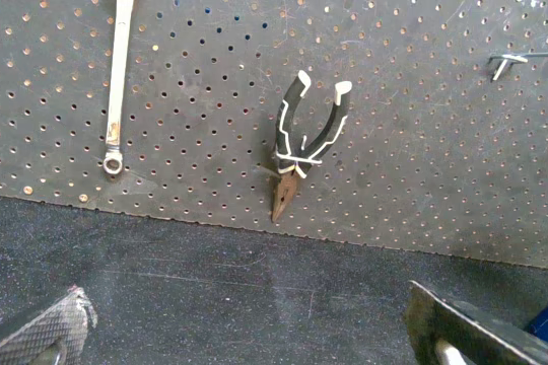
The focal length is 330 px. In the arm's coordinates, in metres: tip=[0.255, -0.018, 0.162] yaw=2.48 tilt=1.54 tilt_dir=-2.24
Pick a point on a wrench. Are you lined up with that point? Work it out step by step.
Wrench: pixel (113, 163)
Going straight down, the gripper lands: below the picture
Error right in the picture ~ -0.118 m
Error up in the picture ~ 0.222 m
Picture right, in the arm's axes = (cos(yaw), sin(yaw)) = (cos(2.48), sin(2.48)) = (-0.789, 0.614)
Picture up, in the arm's axes = (-sin(yaw), cos(yaw)) = (-0.614, -0.789)
Move = error right * picture right + error up * picture up = -0.118 * (-0.789, 0.614) + 0.222 * (-0.614, -0.789) = (-0.043, -0.248) m
New position = tip + move = (0.255, -0.018) + (-0.043, -0.248) = (0.212, -0.266) m
Length of the move = sqrt((-0.043)**2 + (-0.248)**2) = 0.252 m
Lined up (within 0.02 m)? 0.252 >= 0.02, so no
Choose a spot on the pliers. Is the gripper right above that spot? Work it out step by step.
Pliers: pixel (295, 162)
Going straight down, the gripper lands: below the picture
Error right in the picture ~ 0.057 m
Error up in the picture ~ 0.234 m
Picture right, in the arm's axes = (cos(yaw), sin(yaw)) = (cos(2.48), sin(2.48)) = (-0.789, 0.614)
Picture up, in the arm's axes = (-sin(yaw), cos(yaw)) = (-0.614, -0.789)
Move = error right * picture right + error up * picture up = 0.057 * (-0.789, 0.614) + 0.234 * (-0.614, -0.789) = (-0.189, -0.150) m
New position = tip + move = (0.255, -0.018) + (-0.189, -0.150) = (0.066, -0.168) m
Length of the move = sqrt((-0.189)**2 + (-0.150)**2) = 0.241 m
Lined up (within 0.02 m)? 0.241 >= 0.02, so no
